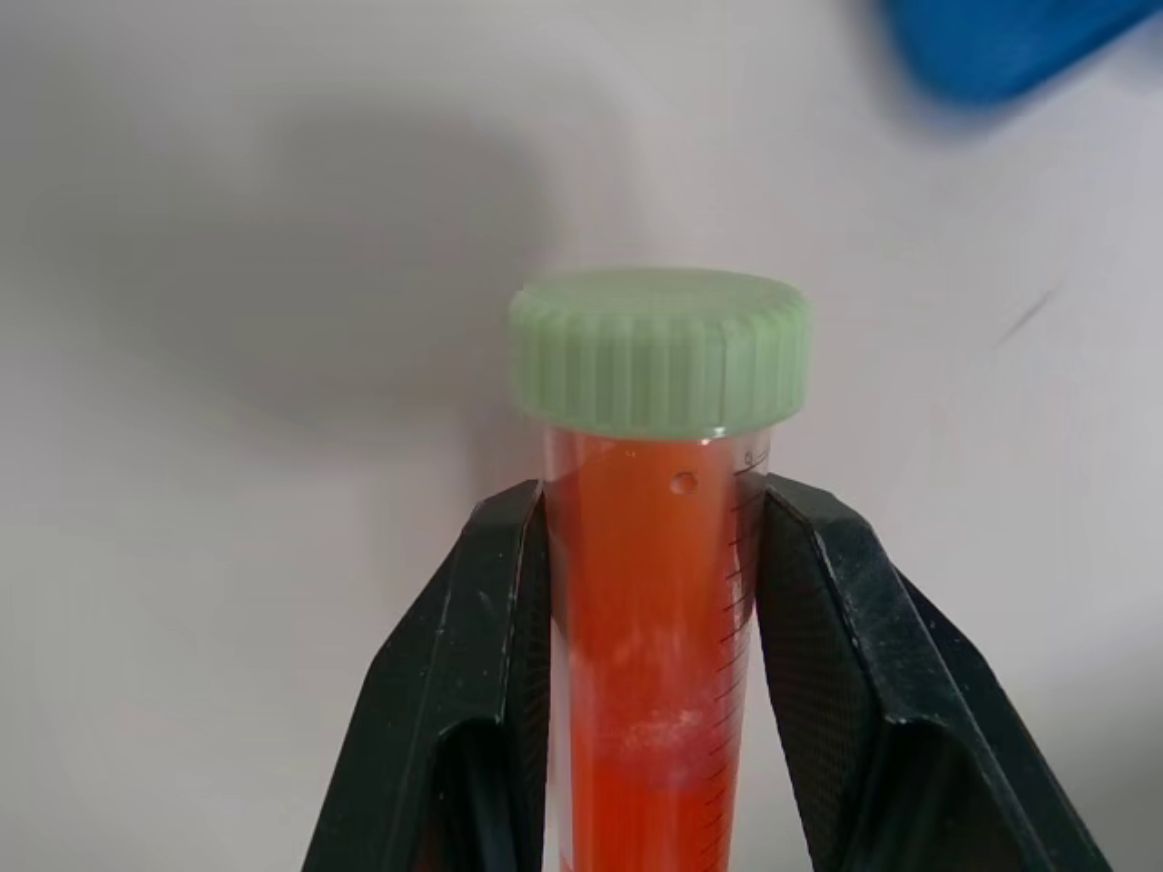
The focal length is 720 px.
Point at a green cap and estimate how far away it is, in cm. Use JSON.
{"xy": [624, 353], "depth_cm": 7.2}
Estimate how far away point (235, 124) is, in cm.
9.7
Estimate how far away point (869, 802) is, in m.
0.061
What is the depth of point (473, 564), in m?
0.075
